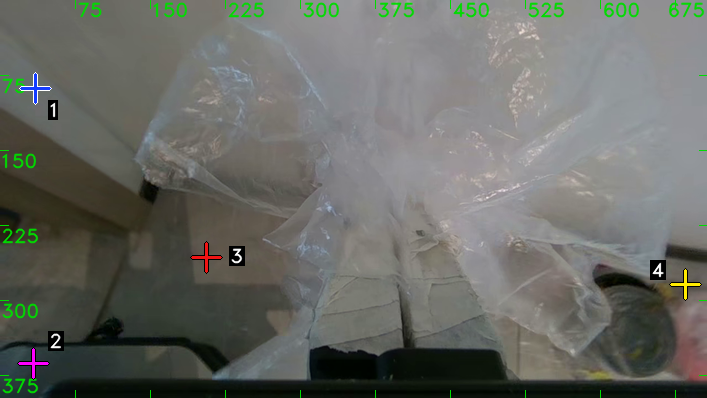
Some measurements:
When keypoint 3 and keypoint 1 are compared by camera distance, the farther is keypoint 3.
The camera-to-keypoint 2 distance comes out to 0.44 m.
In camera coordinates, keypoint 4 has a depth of 0.70 m.
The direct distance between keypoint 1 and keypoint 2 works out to 0.37 m.
